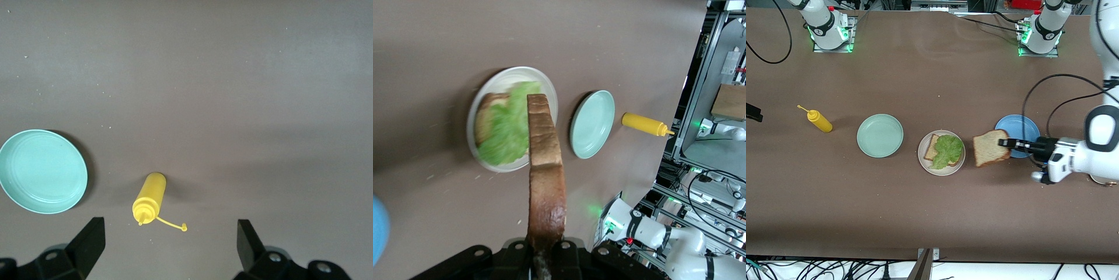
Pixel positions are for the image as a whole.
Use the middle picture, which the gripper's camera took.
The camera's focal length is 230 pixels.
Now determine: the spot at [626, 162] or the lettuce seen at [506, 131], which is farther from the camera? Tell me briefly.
The spot at [626, 162].
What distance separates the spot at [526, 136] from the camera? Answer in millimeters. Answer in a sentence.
The camera is 435 mm from the spot at [526, 136].
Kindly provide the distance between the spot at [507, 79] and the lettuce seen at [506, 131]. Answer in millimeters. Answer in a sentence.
It comes to 89 mm.
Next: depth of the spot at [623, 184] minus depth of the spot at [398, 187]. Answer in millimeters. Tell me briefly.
By about 792 mm.
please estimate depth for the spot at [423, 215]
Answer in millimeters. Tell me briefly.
364 mm.
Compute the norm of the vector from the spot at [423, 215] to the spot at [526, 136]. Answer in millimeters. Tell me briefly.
Approximately 214 mm.
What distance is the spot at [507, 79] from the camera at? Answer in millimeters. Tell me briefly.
Looks like 386 mm.
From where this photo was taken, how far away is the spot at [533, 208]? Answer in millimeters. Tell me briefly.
Around 105 mm.
